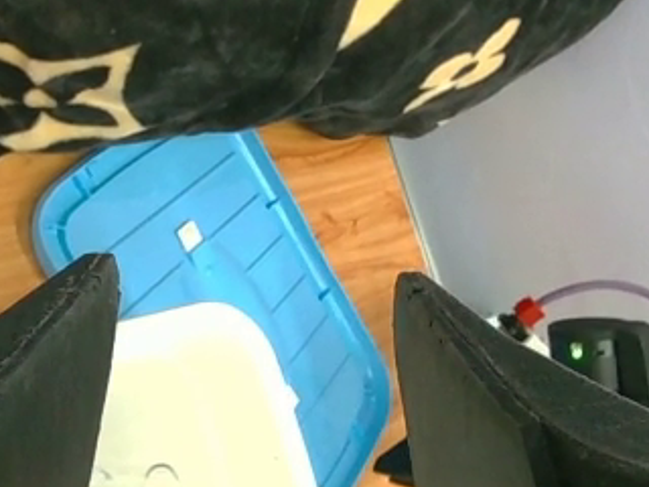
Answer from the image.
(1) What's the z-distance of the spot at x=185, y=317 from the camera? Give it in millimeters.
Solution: That's 361 mm.
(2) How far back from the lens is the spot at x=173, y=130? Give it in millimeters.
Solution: Depth: 531 mm.
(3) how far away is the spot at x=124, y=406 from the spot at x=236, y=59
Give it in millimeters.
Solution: 206 mm
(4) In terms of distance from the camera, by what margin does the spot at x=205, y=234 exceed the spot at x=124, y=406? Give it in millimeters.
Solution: Something like 176 mm.
